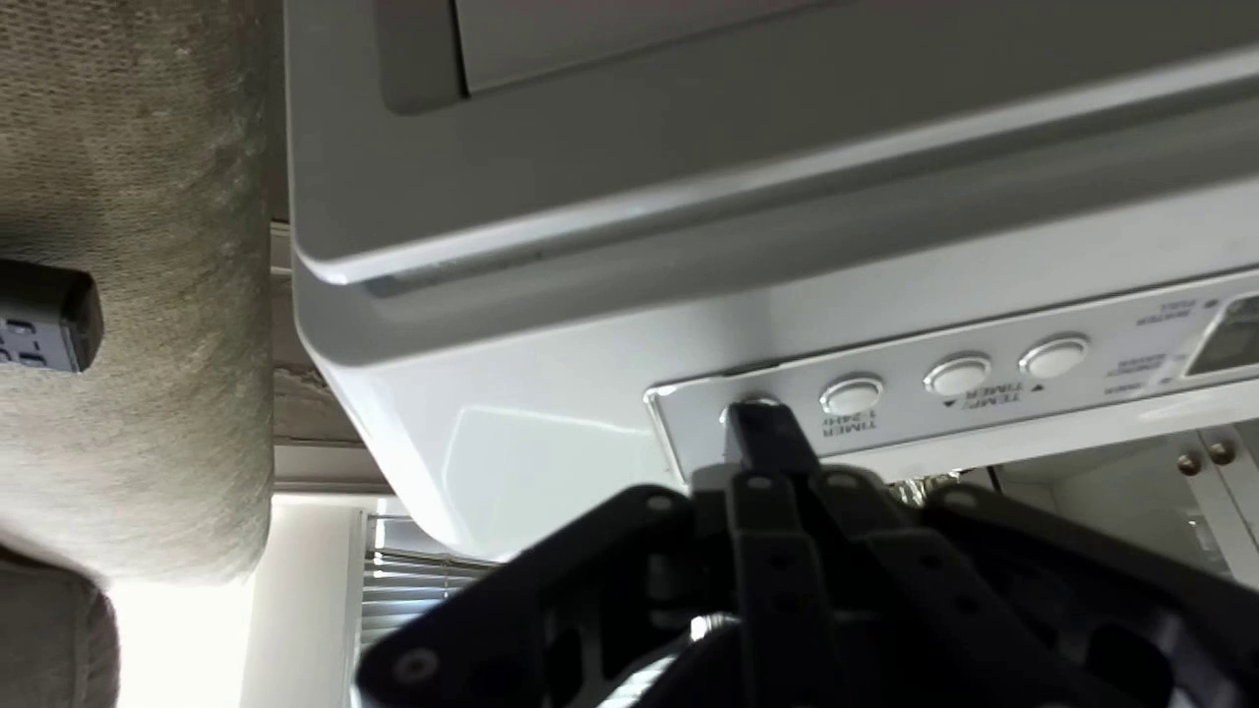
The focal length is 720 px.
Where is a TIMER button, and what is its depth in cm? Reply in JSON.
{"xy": [853, 396], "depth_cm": 17.9}
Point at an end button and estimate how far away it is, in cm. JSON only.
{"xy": [728, 413], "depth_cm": 16.8}
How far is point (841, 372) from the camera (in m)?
0.17
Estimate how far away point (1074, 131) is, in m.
0.14
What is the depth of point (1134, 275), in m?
0.16
